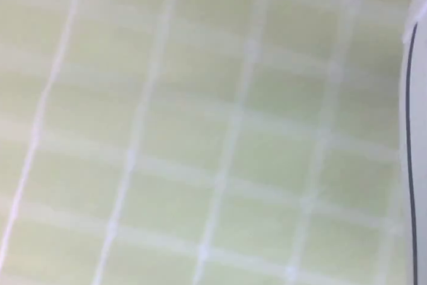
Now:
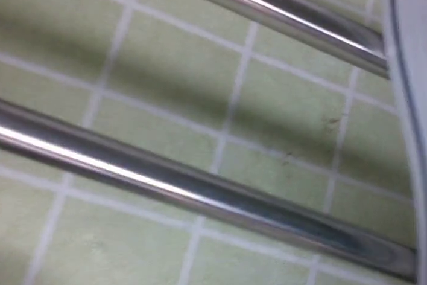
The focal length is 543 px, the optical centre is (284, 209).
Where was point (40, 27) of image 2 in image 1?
out of view
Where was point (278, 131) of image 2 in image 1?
out of view
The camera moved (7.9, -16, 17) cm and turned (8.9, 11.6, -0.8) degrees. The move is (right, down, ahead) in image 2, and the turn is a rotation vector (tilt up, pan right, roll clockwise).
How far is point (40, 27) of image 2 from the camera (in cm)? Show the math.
Same point in image 1: out of view, so can't triangulate
Depth by eye ≈ 20.5 cm
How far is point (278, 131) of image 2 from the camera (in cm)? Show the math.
Same point in image 1: out of view, so can't triangulate
Depth by eye ≈ 22.6 cm
